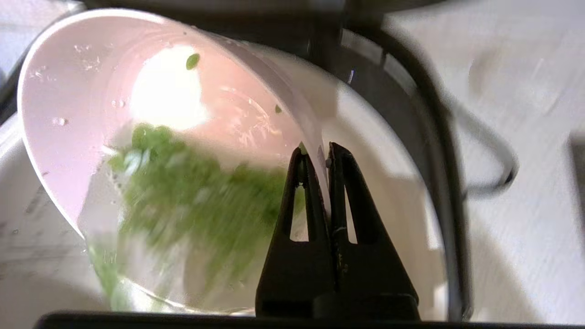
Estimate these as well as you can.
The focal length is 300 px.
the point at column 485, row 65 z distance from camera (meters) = 0.369
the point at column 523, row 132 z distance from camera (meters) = 0.349
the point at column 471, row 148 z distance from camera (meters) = 0.341
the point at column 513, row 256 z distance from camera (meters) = 0.308
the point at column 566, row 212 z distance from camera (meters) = 0.323
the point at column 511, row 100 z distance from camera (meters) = 0.358
